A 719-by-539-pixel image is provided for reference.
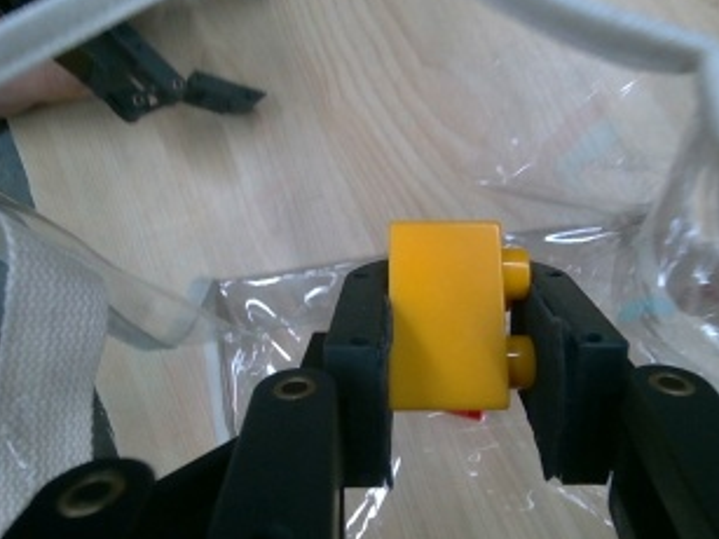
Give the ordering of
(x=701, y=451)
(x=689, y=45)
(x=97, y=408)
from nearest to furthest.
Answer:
(x=701, y=451), (x=689, y=45), (x=97, y=408)

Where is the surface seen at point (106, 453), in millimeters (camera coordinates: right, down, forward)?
(-136, 99, 290)

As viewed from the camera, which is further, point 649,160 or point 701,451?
point 649,160

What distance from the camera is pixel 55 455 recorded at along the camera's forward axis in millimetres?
160

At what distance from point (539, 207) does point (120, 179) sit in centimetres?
24.2

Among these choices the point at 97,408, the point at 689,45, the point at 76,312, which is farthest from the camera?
the point at 97,408

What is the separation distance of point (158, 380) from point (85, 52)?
6.61 inches

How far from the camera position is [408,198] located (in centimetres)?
28.4

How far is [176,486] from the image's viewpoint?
0.208 feet

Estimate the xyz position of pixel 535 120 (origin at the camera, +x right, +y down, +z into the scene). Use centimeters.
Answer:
(10.0, -8.5, 28.0)

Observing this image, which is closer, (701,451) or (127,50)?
(701,451)

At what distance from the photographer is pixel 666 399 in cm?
6.2

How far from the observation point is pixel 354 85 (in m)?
0.298

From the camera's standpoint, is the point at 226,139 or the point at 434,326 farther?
the point at 226,139

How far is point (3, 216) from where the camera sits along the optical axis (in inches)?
5.53

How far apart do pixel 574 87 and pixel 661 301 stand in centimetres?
12.9

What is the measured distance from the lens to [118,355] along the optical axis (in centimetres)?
29.6

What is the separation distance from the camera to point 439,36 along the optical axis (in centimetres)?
29.5

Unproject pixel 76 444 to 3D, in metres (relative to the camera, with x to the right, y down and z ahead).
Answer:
(-0.085, 0.053, 0.163)

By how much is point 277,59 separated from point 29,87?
132 mm

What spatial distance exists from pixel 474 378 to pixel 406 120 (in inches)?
8.97

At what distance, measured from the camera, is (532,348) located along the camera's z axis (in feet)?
0.289

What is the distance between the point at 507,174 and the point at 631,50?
20.0 centimetres
